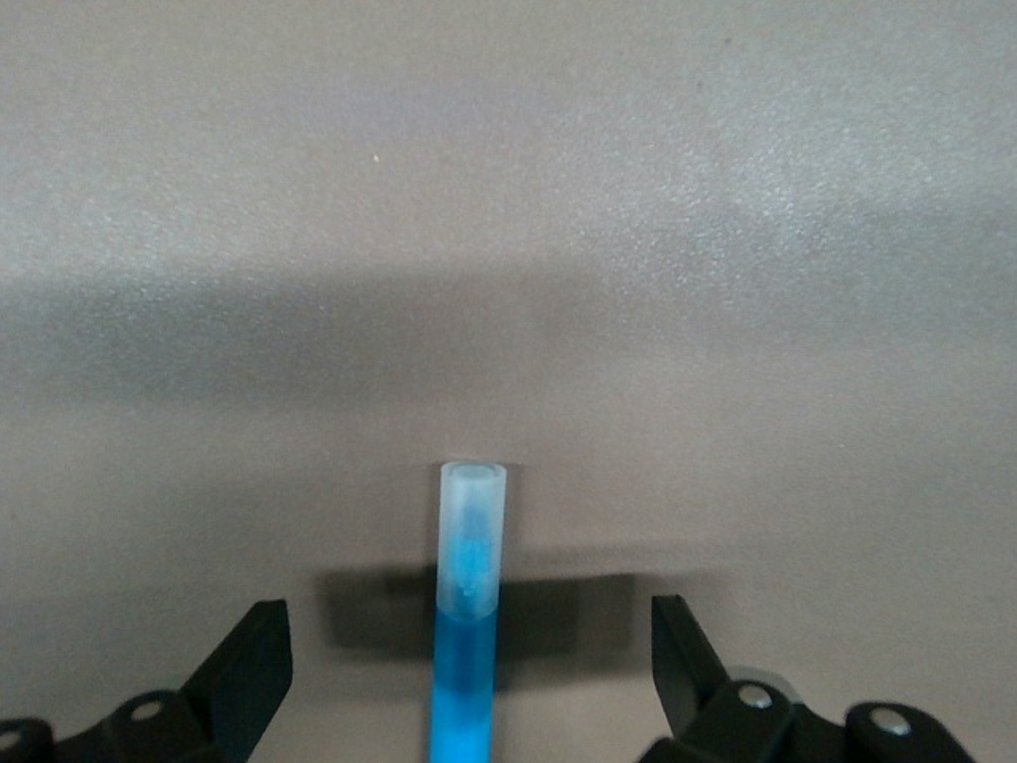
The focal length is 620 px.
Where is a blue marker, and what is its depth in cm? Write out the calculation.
Location: (471, 515)
Endpoints: (436, 611), (497, 614)
Span in the image = sqrt((497 - 436)^2 + (614 - 611)^2) = 61 px
Physical span ≈ 1.4 cm
Depth = focal length * physical span / span in the image = 620 * 1.4 / 61 = 14.2 cm
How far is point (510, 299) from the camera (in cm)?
13.9
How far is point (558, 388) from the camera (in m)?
0.14
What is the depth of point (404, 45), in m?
0.13
